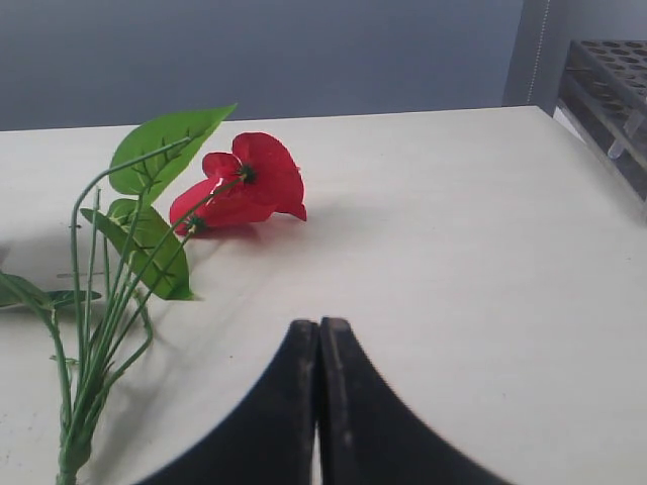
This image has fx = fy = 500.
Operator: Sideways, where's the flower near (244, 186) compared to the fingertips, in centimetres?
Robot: Estimate: 6.1cm left.
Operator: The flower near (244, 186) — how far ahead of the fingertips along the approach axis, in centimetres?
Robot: 29.9cm from the fingertips.
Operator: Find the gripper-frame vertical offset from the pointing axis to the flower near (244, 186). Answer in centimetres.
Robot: You'd move 4.5cm down.
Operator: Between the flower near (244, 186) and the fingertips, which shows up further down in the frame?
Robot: The fingertips are further down in the frame.
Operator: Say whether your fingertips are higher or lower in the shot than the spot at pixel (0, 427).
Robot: In the shot, the fingertips appear higher than the spot at pixel (0, 427).
